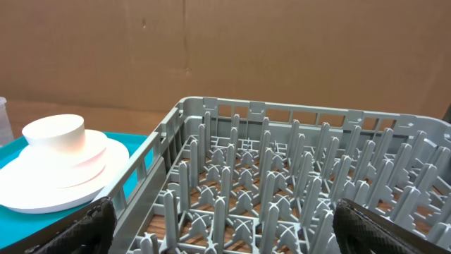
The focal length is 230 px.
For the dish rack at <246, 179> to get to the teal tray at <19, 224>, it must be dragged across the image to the left.
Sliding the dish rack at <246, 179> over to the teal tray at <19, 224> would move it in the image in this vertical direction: down.
